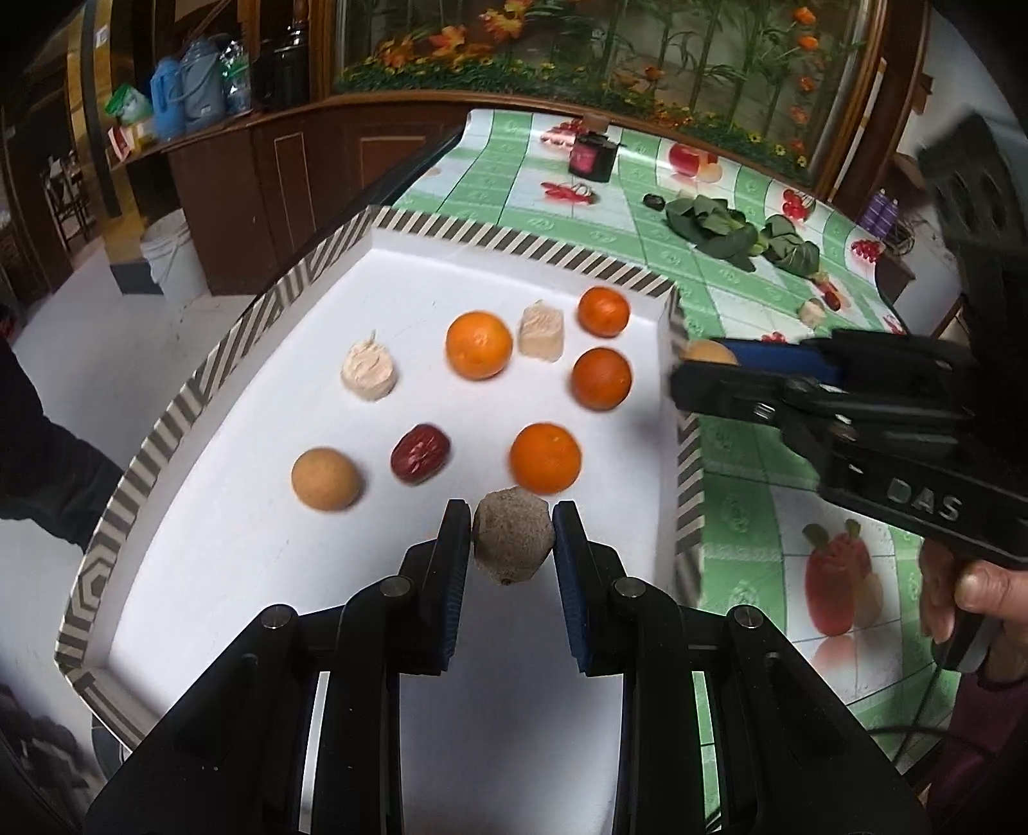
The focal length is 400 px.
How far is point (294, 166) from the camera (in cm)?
98.7
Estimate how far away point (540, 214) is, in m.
0.345
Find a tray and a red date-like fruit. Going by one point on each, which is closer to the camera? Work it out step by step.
Tray: at (205, 534), depth ≈ 13.2 cm
Red date-like fruit: at (419, 456), depth ≈ 16.0 cm
Depths: 13.2 < 16.0
Closer to the camera: tray
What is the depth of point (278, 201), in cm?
105.0
